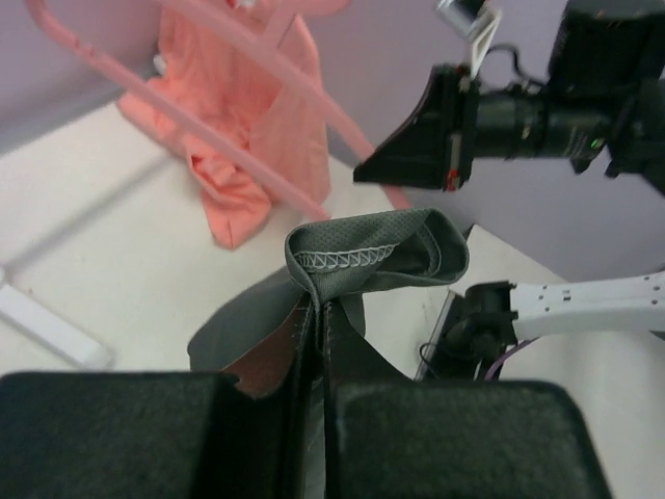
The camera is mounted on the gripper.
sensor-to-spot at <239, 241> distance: 63.8 centimeters
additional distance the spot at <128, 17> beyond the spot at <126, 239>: 12.0 centimeters
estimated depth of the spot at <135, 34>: 74.5 centimeters
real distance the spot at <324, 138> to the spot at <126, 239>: 32.5 centimeters
